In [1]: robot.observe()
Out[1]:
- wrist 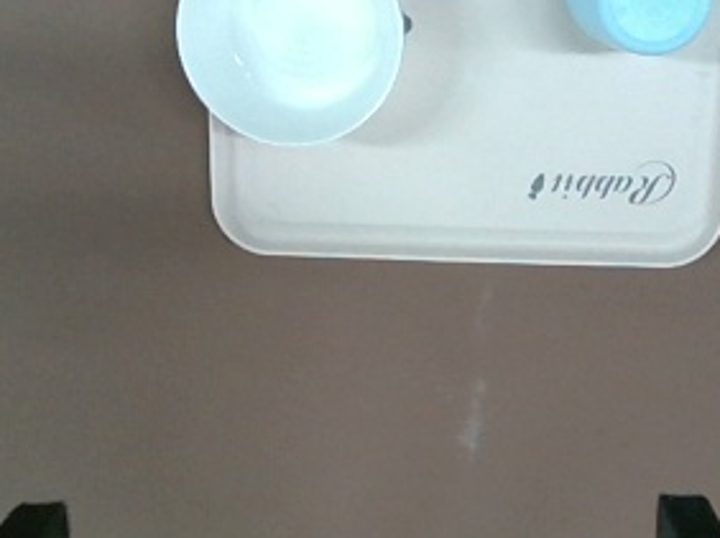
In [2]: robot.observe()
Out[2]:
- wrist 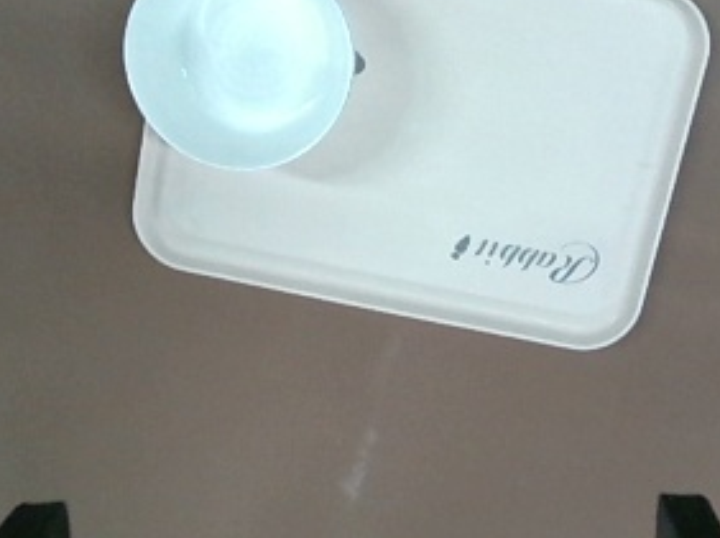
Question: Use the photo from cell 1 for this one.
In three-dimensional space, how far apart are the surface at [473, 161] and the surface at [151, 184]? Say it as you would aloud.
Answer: eight inches

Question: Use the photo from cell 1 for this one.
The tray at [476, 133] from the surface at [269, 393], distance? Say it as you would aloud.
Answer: eight inches

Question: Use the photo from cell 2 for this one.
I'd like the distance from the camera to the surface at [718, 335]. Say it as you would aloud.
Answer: twenty-three inches

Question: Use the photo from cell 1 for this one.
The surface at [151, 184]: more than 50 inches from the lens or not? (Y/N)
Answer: N

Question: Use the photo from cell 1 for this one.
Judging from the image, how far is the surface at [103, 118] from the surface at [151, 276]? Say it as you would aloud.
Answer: four inches

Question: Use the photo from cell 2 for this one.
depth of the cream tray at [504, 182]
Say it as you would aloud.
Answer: twenty-three inches

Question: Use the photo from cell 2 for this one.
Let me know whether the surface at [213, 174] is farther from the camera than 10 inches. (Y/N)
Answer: Y

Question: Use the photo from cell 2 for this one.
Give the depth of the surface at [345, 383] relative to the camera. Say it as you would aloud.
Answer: twenty-five inches

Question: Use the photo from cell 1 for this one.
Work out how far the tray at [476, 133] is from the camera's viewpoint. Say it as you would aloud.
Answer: twenty-three inches

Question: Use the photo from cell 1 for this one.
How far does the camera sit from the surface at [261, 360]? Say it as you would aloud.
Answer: twenty-five inches

